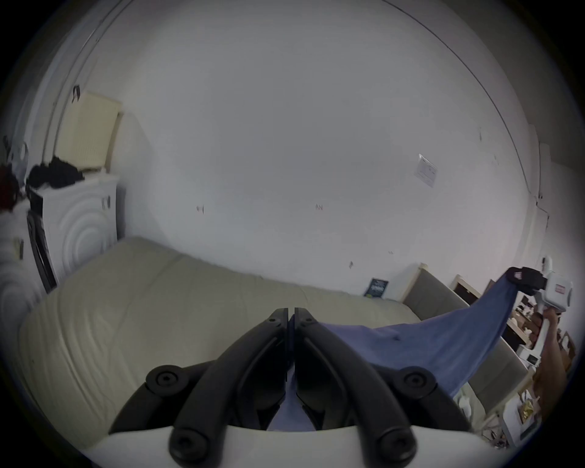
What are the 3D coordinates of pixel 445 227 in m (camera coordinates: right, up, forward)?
(1.273, 0.060, 1.071)

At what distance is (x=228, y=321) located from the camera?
1.965 feet

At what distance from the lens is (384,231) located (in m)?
1.02

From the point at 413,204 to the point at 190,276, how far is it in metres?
1.42

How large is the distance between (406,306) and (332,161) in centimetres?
118.4

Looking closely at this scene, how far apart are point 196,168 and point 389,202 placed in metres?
1.15

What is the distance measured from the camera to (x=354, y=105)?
2.534 feet

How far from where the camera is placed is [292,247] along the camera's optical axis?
981 mm

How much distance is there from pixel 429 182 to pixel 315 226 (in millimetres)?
928

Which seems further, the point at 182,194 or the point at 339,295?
the point at 339,295

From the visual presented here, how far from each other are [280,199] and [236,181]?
253 millimetres

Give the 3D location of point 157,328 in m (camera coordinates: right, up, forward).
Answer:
(-0.463, -0.322, 0.415)

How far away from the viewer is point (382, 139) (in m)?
0.85

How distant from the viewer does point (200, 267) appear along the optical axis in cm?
86.7

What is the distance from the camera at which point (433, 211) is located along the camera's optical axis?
3.368 ft

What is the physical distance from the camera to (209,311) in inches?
23.83

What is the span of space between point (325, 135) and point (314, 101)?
207 millimetres

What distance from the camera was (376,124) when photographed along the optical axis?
817 millimetres

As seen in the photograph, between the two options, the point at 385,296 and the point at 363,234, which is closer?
the point at 363,234

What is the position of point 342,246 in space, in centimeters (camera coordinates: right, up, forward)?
(30.3, -7.5, 101.9)

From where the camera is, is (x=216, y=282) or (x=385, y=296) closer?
(x=216, y=282)
